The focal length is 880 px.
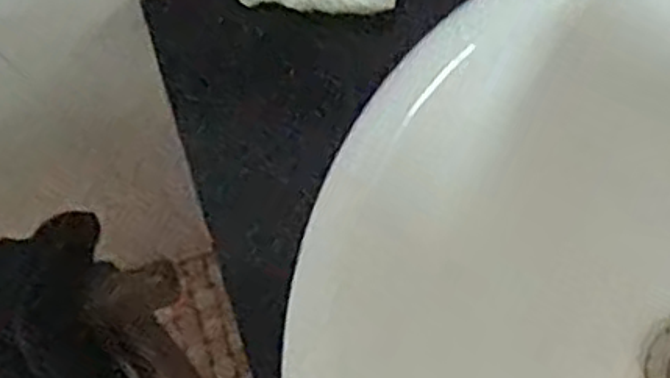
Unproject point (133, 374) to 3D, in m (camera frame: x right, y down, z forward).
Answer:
(-0.154, 0.140, 0.699)

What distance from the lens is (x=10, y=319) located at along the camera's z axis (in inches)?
26.56

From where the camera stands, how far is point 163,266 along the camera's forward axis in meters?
0.68

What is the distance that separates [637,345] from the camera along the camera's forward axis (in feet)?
1.79

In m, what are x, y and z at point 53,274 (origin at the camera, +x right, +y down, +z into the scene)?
(-0.209, 0.062, 0.673)

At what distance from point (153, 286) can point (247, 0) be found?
0.27 meters

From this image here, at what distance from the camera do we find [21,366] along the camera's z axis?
674 mm

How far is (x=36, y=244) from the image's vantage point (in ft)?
2.21

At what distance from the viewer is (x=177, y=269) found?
2.247ft

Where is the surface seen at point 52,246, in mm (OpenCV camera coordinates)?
(-211, 41, 674)

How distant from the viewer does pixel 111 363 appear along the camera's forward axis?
689 millimetres

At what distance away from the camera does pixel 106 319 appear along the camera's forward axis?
2.237ft

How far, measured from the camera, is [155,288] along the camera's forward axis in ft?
2.25
